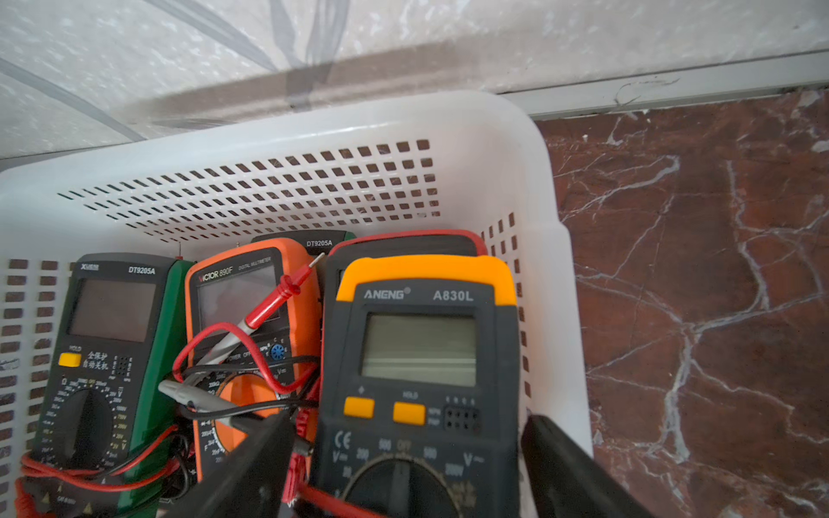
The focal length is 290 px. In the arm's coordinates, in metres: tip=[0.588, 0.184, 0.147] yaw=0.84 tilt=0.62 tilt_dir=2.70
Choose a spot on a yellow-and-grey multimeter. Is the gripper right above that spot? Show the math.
Yellow-and-grey multimeter: at (421, 349)
Spot straight below the gripper: (406, 426)
Error right in the picture ≈ 0.004 m
Error up in the picture ≈ 0.022 m
Picture right, in the arm's axes = (cos(yaw), sin(yaw)) = (cos(0.84), sin(0.84)) = (0.667, 0.745)
Picture up, in the arm's axes = (-sin(yaw), cos(yaw)) = (-0.745, 0.667)
Move = error right × picture right + error up × picture up = 0.004 × (0.667, 0.745) + 0.022 × (-0.745, 0.667) = (-0.014, 0.018) m
Goal = tip + move = (0.588, 0.184) + (-0.014, 0.018) = (0.574, 0.202) m
Length of the move = √((-0.014)² + 0.018²) = 0.023 m
Lined up (within 0.02 m)? 0.023 ≥ 0.02, so no
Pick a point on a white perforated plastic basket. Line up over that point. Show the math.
White perforated plastic basket: at (314, 135)
Spot straight below the gripper: (406, 426)
Error right in the picture ≈ -0.054 m
Error up in the picture ≈ 0.116 m
Picture right, in the arm's axes = (cos(yaw), sin(yaw)) = (cos(0.84), sin(0.84)) = (0.667, 0.745)
Picture up, in the arm's axes = (-sin(yaw), cos(yaw)) = (-0.745, 0.667)
Move = error right × picture right + error up × picture up = -0.054 × (0.667, 0.745) + 0.116 × (-0.745, 0.667) = (-0.122, 0.037) m
Goal = tip + move = (0.588, 0.184) + (-0.122, 0.037) = (0.466, 0.221) m
Length of the move = √((-0.122)² + 0.037²) = 0.127 m
Lined up to begin with (within 0.02 m)? 0.127 ≥ 0.02, so no
